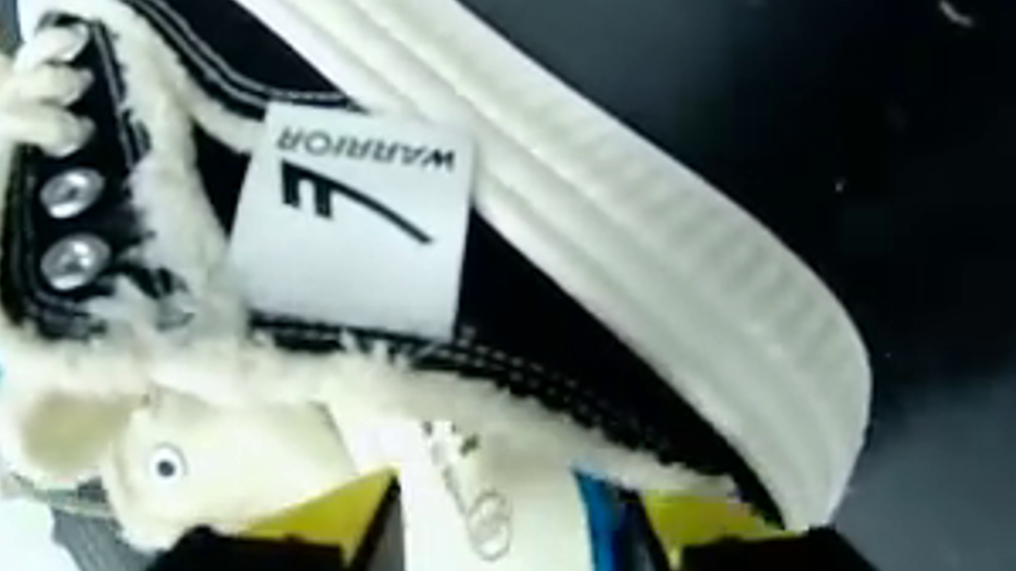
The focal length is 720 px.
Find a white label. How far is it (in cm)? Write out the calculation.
Position in the image: (355, 215)
Edge pixels: (239, 205), (465, 234)
Apparent size = sqrt((465 - 239)**2 + (234 - 205)**2) = 228 px
Actual size ~ 3.7 cm
Distance from the camera = focal length * actual size / apparent size = 720 * 3.7 / 228 = 11.7 cm
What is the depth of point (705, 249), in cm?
11.7
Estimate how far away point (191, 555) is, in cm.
7.6
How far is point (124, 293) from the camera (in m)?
0.096
